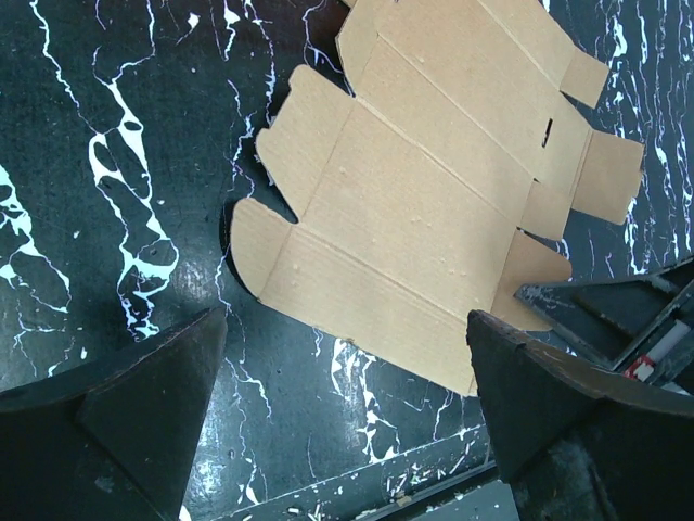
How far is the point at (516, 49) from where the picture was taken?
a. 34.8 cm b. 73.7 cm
a
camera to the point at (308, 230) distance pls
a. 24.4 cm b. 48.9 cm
a
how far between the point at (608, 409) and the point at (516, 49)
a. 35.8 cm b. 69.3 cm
a
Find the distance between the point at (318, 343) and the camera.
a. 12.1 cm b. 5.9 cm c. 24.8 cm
c
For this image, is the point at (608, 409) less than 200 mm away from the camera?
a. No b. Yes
b
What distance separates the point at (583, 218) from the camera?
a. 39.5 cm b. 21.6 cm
a
